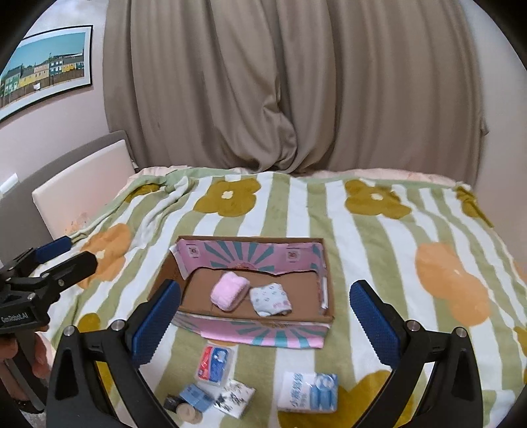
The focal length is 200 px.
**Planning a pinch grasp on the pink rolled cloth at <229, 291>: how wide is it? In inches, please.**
Width-wise, the pink rolled cloth at <229, 291> comes in at 2.3 inches.

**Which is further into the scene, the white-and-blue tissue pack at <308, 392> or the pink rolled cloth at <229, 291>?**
Of the white-and-blue tissue pack at <308, 392> and the pink rolled cloth at <229, 291>, the more remote from the camera is the pink rolled cloth.

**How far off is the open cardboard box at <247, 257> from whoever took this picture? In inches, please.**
The distance from the camera to the open cardboard box at <247, 257> comes out to 16.9 inches.

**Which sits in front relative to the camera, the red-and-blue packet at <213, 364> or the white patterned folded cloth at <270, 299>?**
Of the white patterned folded cloth at <270, 299> and the red-and-blue packet at <213, 364>, the one nearer the lens is the red-and-blue packet.

